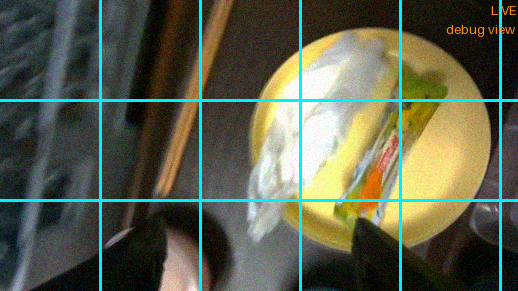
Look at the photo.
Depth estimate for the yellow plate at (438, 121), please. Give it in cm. I'd say 21.4 cm.
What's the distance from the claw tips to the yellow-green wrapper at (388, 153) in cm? 17.3 cm in a straight line.
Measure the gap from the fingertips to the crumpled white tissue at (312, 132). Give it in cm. The fingertips are 16.7 cm from the crumpled white tissue at (312, 132).
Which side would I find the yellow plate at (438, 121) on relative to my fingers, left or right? My answer: right.
